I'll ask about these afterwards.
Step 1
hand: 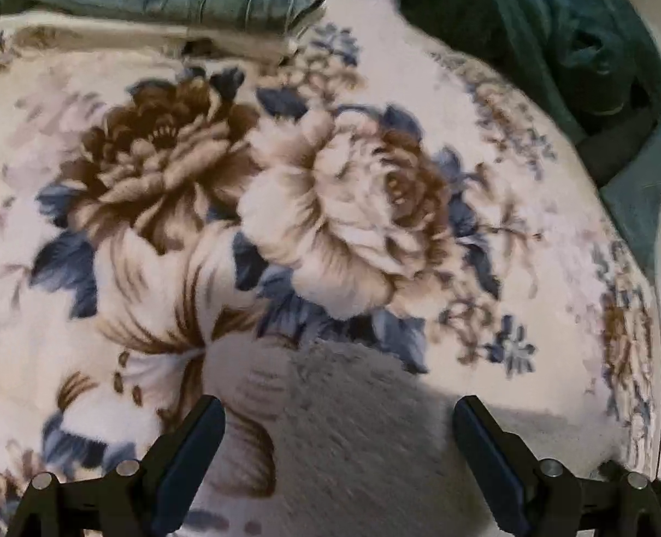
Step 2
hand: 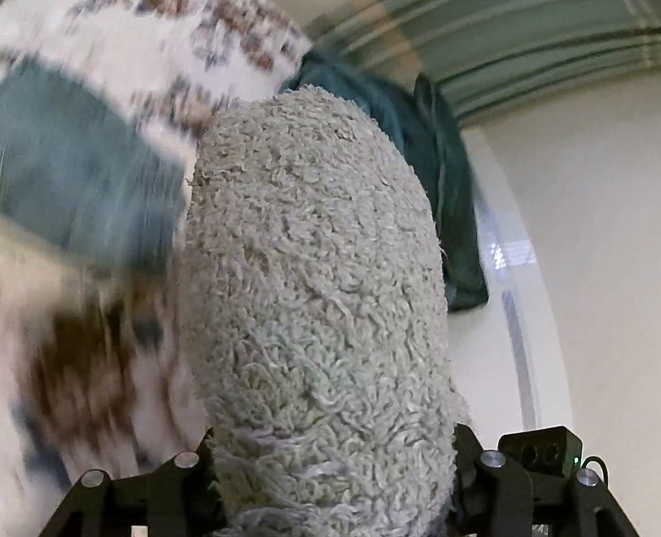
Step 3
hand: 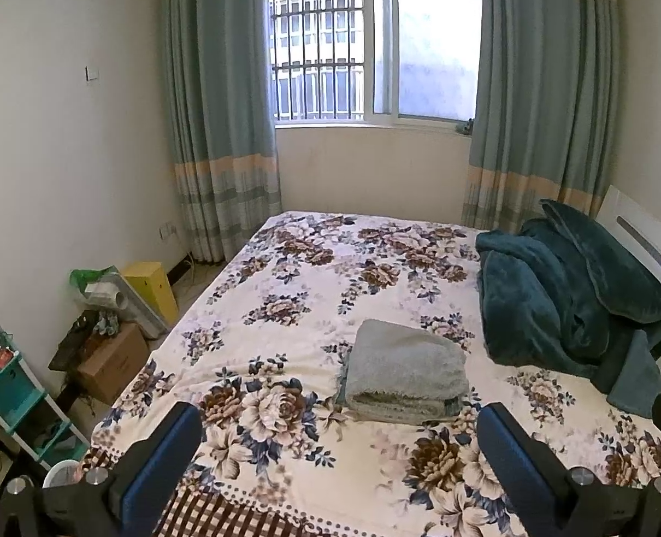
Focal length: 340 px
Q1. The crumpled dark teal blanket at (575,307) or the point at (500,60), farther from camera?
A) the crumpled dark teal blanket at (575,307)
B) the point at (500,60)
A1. B

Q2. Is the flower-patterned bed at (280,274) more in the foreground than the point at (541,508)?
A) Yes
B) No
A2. B

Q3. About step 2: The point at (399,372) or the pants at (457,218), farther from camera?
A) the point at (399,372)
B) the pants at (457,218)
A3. B

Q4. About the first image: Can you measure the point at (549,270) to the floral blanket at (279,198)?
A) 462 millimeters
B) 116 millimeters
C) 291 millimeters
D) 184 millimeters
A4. C

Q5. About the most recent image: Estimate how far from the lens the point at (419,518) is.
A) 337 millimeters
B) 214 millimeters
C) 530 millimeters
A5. C

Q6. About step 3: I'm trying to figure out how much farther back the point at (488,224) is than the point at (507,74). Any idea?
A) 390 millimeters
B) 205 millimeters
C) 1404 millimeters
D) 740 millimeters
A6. A

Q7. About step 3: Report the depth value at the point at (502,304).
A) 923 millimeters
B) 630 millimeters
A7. A

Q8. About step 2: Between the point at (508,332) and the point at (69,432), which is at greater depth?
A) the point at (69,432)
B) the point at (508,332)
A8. B

